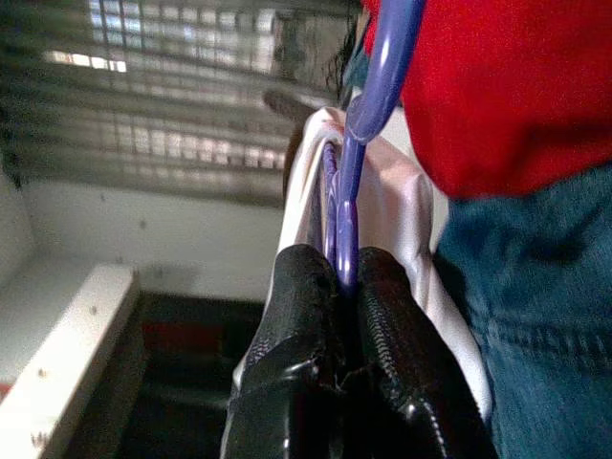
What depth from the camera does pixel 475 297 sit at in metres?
0.15

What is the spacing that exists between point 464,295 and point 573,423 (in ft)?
0.18

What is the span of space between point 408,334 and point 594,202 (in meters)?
0.10

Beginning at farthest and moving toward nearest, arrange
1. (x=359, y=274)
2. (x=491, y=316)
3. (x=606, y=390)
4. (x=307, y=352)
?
(x=491, y=316) → (x=606, y=390) → (x=359, y=274) → (x=307, y=352)

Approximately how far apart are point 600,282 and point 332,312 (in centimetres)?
9.6

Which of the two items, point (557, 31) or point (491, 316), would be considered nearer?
point (557, 31)

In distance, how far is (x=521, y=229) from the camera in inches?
5.45

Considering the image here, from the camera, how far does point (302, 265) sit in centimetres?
7.7

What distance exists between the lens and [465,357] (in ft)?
0.48

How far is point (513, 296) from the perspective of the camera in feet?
0.45

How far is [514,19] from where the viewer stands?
0.10m

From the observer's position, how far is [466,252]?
16.2 centimetres

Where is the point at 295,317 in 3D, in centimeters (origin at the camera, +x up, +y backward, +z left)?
(-1.5, -6.5, 0.2)

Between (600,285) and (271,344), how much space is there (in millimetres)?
108

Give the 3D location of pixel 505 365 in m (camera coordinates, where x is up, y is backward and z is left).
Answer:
(-0.049, -0.134, -0.070)

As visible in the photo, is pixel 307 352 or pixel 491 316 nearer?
pixel 307 352

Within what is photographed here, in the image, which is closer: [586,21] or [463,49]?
[586,21]

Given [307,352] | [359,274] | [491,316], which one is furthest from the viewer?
[491,316]

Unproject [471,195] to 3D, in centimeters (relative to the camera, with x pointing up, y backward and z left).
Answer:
(1.3, -15.5, -6.8)

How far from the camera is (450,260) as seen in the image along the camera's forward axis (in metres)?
0.17

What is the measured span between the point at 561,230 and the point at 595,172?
21 millimetres

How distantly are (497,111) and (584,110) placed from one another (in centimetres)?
2.3

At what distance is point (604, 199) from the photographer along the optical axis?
0.12 metres
